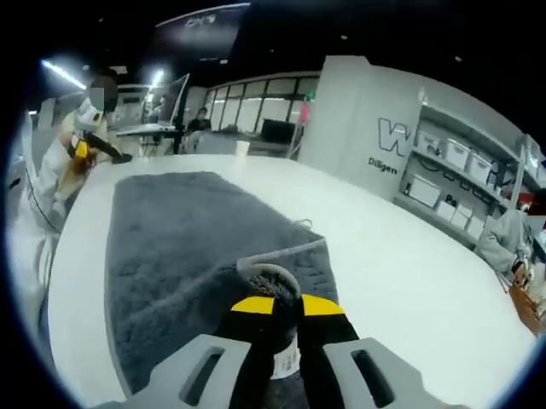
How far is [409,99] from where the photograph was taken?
1684 millimetres

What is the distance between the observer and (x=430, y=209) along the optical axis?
154.5cm

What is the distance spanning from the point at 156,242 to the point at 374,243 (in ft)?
1.38

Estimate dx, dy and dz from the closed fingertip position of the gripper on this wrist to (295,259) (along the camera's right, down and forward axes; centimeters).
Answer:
(0.5, 0.6, 10.4)

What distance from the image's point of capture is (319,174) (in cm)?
99.2

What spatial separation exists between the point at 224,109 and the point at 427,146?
5.54 metres

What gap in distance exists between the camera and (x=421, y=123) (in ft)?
5.38

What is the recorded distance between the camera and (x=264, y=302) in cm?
9.0

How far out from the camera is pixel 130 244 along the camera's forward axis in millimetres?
178

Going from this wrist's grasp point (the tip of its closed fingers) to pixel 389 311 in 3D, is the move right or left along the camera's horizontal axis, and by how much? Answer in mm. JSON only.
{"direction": "right", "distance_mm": 136}

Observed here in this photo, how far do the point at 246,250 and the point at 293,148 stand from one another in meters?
2.77

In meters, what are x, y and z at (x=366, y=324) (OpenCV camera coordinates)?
(0.100, 0.136, 0.171)

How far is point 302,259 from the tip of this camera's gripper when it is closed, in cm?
10.9

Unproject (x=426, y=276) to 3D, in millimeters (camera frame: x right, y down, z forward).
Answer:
(314, 140, 283)

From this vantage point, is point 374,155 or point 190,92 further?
point 190,92

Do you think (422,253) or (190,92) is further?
(190,92)

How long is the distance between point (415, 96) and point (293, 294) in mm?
2914

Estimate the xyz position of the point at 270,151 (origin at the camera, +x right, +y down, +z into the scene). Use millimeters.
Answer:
(-204, -936, 2639)

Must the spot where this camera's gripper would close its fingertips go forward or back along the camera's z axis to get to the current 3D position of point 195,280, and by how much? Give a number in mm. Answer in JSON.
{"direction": "forward", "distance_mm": 43}

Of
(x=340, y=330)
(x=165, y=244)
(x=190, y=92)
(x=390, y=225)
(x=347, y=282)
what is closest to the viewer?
(x=340, y=330)

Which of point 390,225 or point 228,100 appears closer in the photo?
point 390,225

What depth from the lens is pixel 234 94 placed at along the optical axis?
4501 millimetres

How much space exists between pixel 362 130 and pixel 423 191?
4.116 feet

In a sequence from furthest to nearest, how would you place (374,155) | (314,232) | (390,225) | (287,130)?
(287,130) → (374,155) → (390,225) → (314,232)

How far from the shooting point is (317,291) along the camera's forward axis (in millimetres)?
194

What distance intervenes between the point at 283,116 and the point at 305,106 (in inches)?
51.46

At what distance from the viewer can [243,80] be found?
13.272 ft
